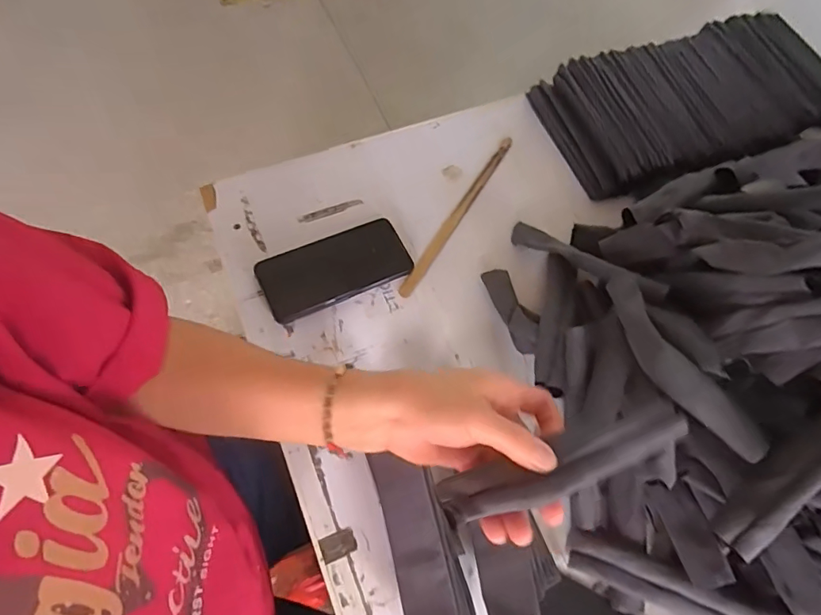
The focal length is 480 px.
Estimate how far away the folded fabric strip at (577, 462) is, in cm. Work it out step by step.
Edge pixels: (445, 510), (685, 418)
Real size parallel to the image plane ≈ 16.9 cm
Size in the image = √((685 − 445)² + (510 − 418)²) = 257 px
Distance from the camera = focal length × real size / size in the image = 480 × 16.9 / 257 = 31.6 cm
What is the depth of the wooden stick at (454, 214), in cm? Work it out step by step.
Edge pixels: (509, 137), (401, 296)
Real size parallel to the image plane ≈ 23.6 cm
Size in the image = √((509 − 401)² + (296 − 137)²) = 192 px
Distance from the camera = focal length × real size / size in the image = 480 × 23.6 / 192 = 59.0 cm
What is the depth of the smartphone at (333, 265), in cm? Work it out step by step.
Edge pixels: (264, 296), (401, 240)
Real size parallel to the image plane ≈ 16.5 cm
Size in the image = √((401 − 264)² + (296 − 240)²) = 148 px
Distance from the camera = focal length × real size / size in the image = 480 × 16.5 / 148 = 53.5 cm
